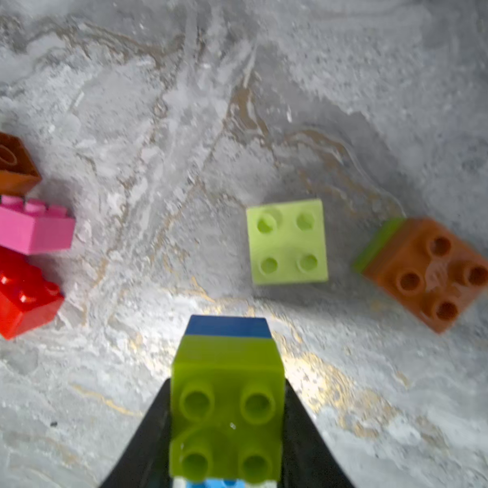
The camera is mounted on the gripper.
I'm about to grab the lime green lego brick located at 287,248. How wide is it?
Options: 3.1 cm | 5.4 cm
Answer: 3.1 cm
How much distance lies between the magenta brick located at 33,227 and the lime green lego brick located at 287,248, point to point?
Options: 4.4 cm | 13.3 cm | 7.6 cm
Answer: 13.3 cm
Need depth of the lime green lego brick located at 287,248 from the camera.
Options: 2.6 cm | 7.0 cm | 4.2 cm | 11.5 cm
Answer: 11.5 cm
